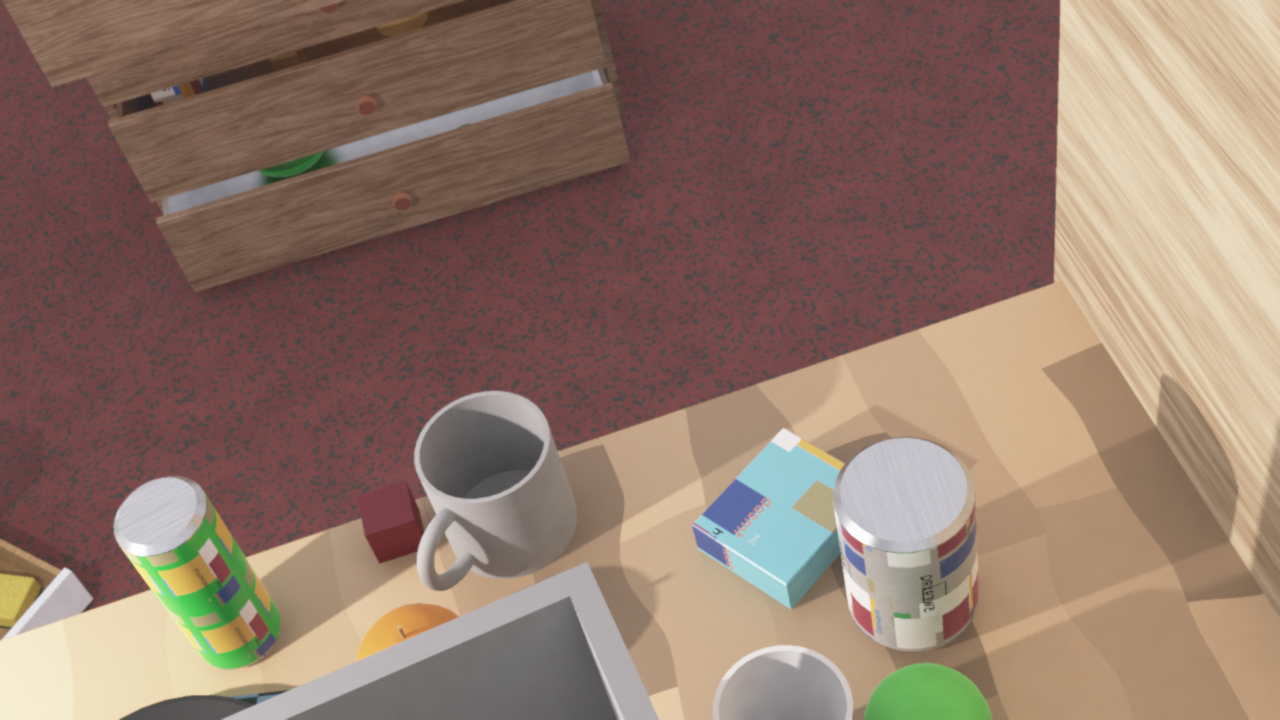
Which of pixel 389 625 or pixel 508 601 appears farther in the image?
pixel 389 625

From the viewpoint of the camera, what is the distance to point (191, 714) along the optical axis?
985mm

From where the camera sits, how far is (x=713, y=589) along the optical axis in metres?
1.002

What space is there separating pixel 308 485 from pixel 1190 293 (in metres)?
1.542

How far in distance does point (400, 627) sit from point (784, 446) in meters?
0.256

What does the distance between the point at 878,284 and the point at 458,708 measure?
62.66 inches

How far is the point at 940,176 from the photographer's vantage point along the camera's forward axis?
2406 mm

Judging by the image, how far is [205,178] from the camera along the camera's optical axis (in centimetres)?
237.9

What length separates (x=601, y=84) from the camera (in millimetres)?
2484

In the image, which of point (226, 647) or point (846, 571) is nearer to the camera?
point (846, 571)

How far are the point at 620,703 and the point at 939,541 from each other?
23.1 centimetres

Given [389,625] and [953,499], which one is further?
[389,625]

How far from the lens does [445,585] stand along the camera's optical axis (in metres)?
0.999

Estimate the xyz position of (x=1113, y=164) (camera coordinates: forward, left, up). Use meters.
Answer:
(0.949, -0.264, 0.109)

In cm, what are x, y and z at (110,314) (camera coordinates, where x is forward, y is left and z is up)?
(251.5, 78.3, 6.7)

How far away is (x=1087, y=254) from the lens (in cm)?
104.1

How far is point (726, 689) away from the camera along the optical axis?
0.871 meters
